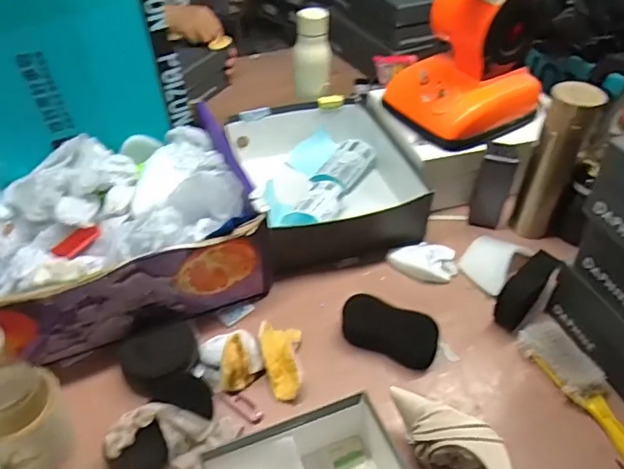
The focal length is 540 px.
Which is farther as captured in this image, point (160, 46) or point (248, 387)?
point (160, 46)

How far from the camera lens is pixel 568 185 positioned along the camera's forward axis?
2.520 ft

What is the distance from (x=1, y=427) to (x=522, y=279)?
2.041ft

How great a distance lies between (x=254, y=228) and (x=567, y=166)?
0.446 metres

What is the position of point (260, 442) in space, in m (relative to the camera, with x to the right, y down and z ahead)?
(-0.050, 0.202, 0.519)

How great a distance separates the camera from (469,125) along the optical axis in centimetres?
81.0

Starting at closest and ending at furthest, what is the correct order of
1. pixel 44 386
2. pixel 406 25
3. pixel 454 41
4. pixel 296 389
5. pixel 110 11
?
pixel 44 386 → pixel 296 389 → pixel 110 11 → pixel 454 41 → pixel 406 25

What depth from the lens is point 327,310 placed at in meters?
0.735

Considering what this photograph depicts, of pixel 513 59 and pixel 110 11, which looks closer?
pixel 110 11

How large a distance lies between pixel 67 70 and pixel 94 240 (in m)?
0.230

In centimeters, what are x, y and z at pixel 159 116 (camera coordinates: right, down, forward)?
(-23.2, -18.0, 81.4)

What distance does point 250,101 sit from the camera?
1.240 metres

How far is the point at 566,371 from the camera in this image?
0.638 meters

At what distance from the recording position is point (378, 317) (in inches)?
27.02

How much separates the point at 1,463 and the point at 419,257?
56.0 cm

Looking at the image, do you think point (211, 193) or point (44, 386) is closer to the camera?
point (44, 386)

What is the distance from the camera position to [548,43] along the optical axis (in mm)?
1002

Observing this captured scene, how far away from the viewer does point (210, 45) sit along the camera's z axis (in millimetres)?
1106

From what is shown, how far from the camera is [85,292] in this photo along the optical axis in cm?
60.6

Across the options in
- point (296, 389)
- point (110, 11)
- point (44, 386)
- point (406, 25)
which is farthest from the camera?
point (406, 25)

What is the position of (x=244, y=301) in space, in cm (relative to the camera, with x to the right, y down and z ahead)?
(-9.3, 9.3, 74.3)

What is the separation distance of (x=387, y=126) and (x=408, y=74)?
88 millimetres

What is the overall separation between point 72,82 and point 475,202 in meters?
0.612
